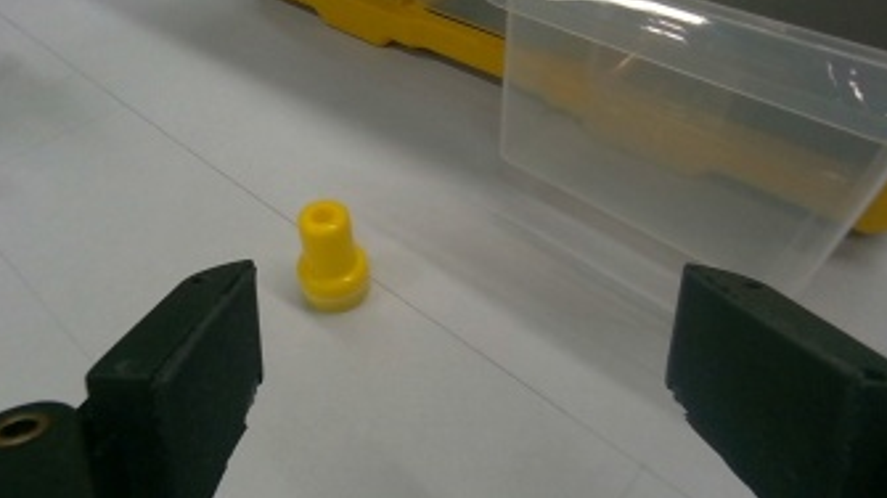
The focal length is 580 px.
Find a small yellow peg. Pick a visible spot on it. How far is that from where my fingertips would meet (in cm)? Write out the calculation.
Where the fingertips would meet: pixel (457, 303), depth ≈ 11.2 cm
Small yellow peg: pixel (332, 258), depth ≈ 19.6 cm
Forward = object depth − fingertip depth = 19.6 − 11.2 = 8.4 cm
Right of the fingertips ≈ -3.6 cm
Down from the fingertips ≈ -1.0 cm
Distance = √(forward² + right² + down²) = √(8.4² + (-3.6)² + (-1.0)²) = 9.2 cm
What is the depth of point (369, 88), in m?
0.313
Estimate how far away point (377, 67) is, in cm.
32.9
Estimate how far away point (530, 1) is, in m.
0.165
